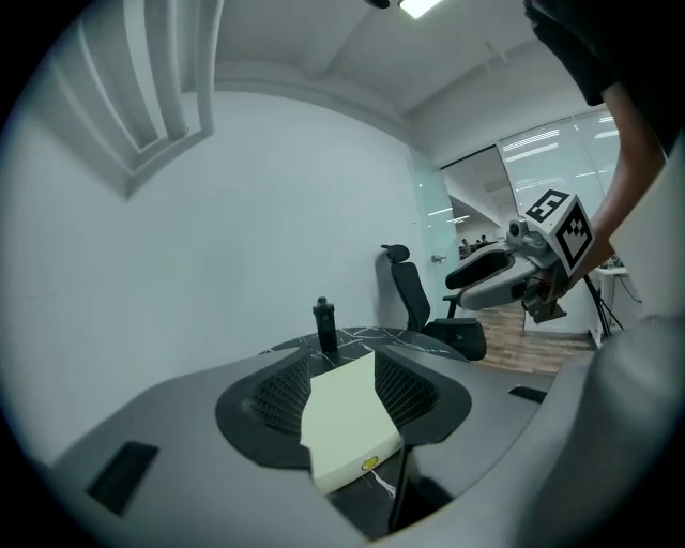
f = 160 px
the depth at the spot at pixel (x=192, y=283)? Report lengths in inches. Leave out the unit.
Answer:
28
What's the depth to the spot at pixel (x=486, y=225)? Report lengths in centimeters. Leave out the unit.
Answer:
323
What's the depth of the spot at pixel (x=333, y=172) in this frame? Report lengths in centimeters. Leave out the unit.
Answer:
117
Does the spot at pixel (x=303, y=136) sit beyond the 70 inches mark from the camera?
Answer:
no
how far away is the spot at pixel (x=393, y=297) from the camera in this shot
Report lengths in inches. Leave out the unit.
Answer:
54
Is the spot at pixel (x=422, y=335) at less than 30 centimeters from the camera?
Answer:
no
